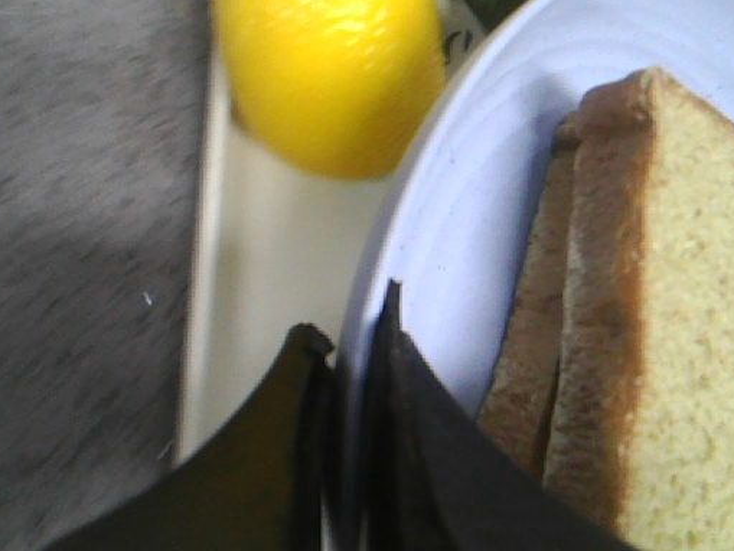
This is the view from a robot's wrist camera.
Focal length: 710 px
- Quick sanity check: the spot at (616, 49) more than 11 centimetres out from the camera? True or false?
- True
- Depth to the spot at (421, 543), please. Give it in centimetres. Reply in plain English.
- Seen from the camera, the spot at (421, 543) lies at a depth of 6.6 centimetres.
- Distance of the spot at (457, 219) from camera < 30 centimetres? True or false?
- True
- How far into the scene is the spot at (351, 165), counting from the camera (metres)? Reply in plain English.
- The spot at (351, 165) lies at roughly 0.185 metres from the camera.
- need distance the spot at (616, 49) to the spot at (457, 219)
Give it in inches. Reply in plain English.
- Measured in 3D, the distance from the spot at (616, 49) to the spot at (457, 219) is 2.7 inches.
